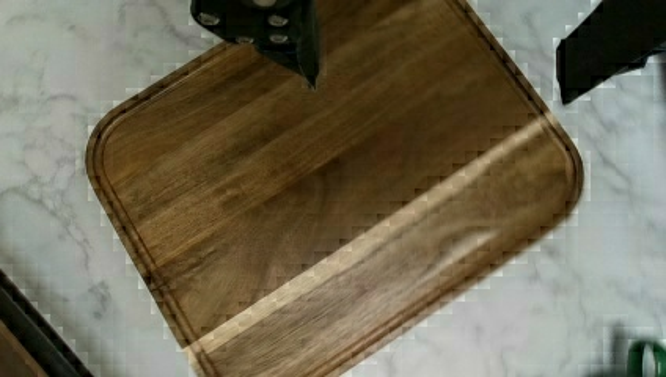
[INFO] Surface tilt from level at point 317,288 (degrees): 1°
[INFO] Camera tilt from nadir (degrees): 8°
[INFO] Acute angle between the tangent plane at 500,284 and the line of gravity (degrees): 90°
